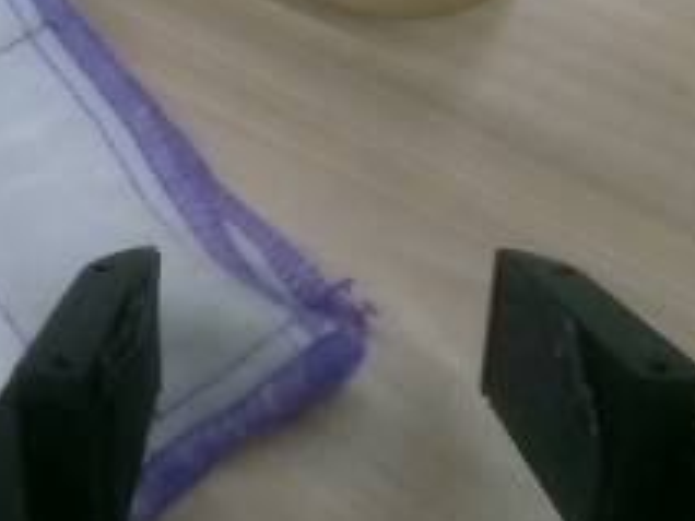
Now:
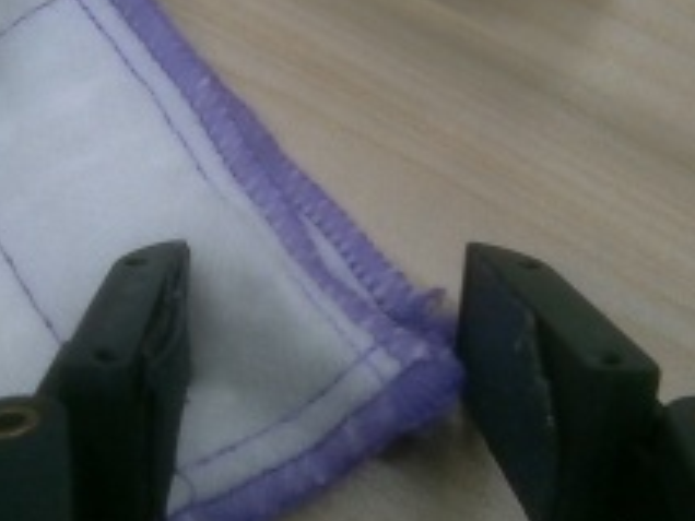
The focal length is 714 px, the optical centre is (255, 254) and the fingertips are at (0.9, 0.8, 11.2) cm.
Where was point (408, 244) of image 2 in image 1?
[323, 241]
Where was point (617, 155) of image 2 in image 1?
[500, 158]
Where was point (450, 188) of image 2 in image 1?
[359, 191]
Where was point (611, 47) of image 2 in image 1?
[494, 67]
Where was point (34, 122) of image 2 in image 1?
out of view
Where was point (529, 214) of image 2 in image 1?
[426, 210]
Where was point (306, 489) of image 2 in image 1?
[228, 441]
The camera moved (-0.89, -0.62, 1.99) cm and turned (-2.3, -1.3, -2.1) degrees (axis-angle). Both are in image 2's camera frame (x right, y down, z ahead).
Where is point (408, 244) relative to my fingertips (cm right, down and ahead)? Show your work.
Same point in image 1: (323, 241)
Lens distortion: small
Corrected for the turn = (323, 241) rotated by (2.3, 1.3, 2.1) degrees = (340, 215)
Shift in x = 340 - 408 = -68 px
Pixels from centre = 340 - 255 = 85 px
Depth = (focal length * move right - pixels from centre * move ahead) / shift = (714 * (-0.89) - 85 * 1.99) / (-68) = (-635.46 - 169.15) / (-68) = -804.61 / (-68) = 11.8 cm
Right of the camera = (x - centre x) * depth / focal length = (408 - 255) * 11.8 / 714 = 2.5 cm
Down from the camera = (y - centre y) * depth / focal length = (244 - 254) * 11.8 / 714 = -0.2 cm
From the fingertips = (right, down, depth) - fingertips = (2.5, -0.2, 11.8) - (0.9, 0.8, 11.2) = (1.6, -1.0, 0.6) cm
Between the fingers? maybe
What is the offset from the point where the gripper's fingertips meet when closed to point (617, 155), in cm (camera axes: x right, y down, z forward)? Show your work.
Same point in image 1: (500, 158)
Lens distortion: small
Corrected for the turn = (500, 158) rotated by (2.3, 1.3, 2.1) degrees = (524, 137)
Shift in x = 524 - 617 = -93 px
Pixels from centre = 524 - 255 = 269 px
Depth = (focal length * move right - pixels from centre * move ahead) / shift = (714 * (-0.89) - 269 * 1.99) / (-93) = (-635.46 - 535.31) / (-93) = -1170.77 / (-93) = 12.6 cm
Right of the camera = (x - centre x) * depth / focal length = (617 - 255) * 12.6 / 714 = 6.4 cm
Down from the camera = (y - centre y) * depth / focal length = (155 - 254) * 12.6 / 714 = -1.7 cm
From the fingertips = (right, down, depth) - fingertips = (6.4, -1.7, 12.6) - (0.9, 0.8, 11.2) = (5.5, -2.5, 1.4) cm
Between the fingers? no
